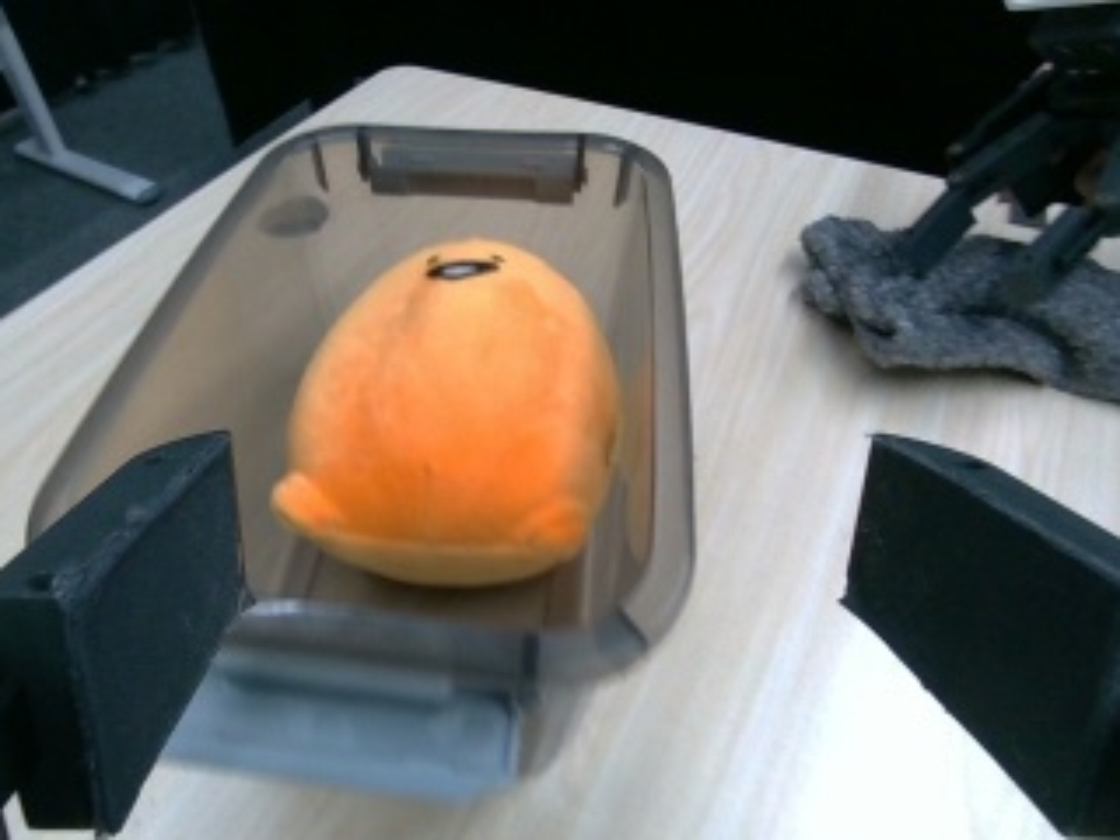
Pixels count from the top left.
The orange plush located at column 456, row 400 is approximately 0.117 m in width.
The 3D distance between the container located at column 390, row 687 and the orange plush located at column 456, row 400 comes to 0.105 m.
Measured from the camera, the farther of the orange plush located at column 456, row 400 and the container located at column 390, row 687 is the orange plush.
